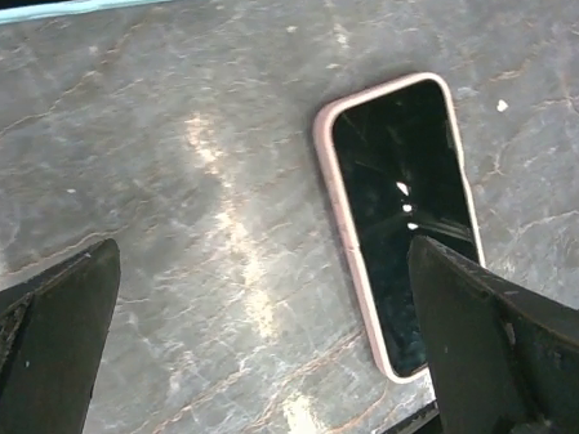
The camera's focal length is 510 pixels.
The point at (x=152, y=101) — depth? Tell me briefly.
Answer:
0.201 m.
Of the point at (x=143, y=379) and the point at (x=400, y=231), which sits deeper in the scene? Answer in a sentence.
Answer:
That's the point at (x=400, y=231).
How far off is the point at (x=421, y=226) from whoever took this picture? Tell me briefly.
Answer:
Approximately 0.258 m.
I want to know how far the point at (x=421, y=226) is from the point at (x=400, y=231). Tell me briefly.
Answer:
About 0.013 m apart.
